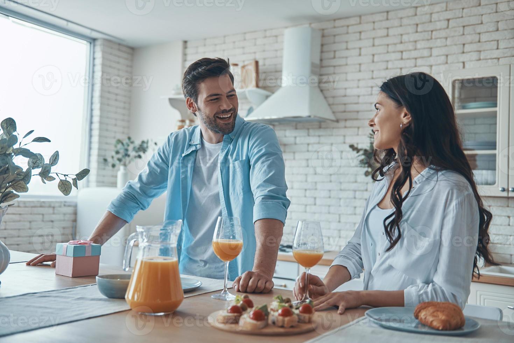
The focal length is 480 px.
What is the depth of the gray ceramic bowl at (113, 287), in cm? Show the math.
Edges: (96, 282), (129, 282)
Physical size: about 8.8 cm
Size in the image = 129 - 96 = 33 px
Distance from the camera = focal length * physical size / size in the image = 480 * 8.8 / 33 = 128.0 cm
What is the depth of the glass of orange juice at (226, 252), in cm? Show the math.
Edges: (227, 217), (227, 300)
Physical size: about 23.6 cm
Size in the image = 300 - 217 = 83 px
Distance from the camera = focal length * physical size / size in the image = 480 * 23.6 / 83 = 136.5 cm
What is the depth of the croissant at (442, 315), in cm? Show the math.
Edges: (413, 315), (464, 315)
Physical size: about 11.0 cm
Size in the image = 464 - 413 = 51 px
Distance from the camera = focal length * physical size / size in the image = 480 * 11.0 / 51 = 103.5 cm
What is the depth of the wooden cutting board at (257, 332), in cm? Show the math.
Edges: (207, 319), (312, 331)
Physical size: about 22.3 cm
Size in the image = sqrt((312 - 207)^2 + (331 - 319)^2) = 106 px
Distance from the camera = focal length * physical size / size in the image = 480 * 22.3 / 106 = 101.0 cm
